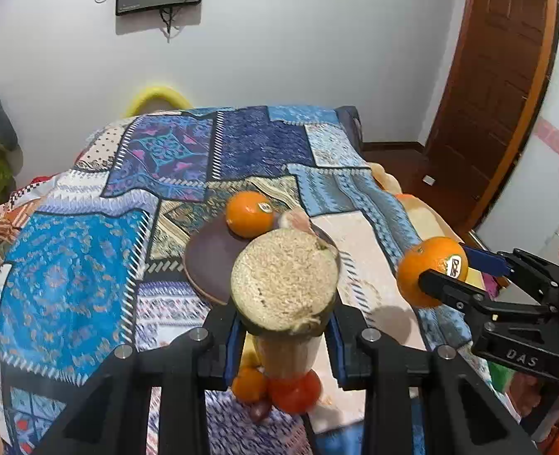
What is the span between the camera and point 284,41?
43.41 inches

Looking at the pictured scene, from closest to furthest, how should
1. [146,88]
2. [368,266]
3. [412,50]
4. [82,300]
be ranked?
[82,300] → [368,266] → [146,88] → [412,50]

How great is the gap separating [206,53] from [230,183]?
100.5 cm

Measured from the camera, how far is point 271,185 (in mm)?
455

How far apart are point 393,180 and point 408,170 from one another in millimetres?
1452

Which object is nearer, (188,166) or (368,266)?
(368,266)

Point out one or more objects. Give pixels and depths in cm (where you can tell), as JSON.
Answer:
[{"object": "tomato", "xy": [296, 391], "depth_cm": 18.5}, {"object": "wooden door", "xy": [497, 77]}]

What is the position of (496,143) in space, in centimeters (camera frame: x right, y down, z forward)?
(160.7, -60.8, 129.8)

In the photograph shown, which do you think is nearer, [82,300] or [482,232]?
[82,300]

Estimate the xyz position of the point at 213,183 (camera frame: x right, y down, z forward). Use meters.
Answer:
(-0.119, -0.078, 0.446)

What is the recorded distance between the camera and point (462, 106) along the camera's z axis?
1.487 m

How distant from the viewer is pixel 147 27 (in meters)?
0.795

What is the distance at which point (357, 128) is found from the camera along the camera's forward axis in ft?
4.672

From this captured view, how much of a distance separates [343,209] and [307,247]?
0.340 metres

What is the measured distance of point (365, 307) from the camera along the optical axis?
0.295 meters

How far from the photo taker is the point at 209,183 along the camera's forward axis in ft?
1.457

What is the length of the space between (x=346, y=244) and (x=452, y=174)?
2011 millimetres

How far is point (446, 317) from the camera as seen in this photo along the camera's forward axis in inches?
11.12
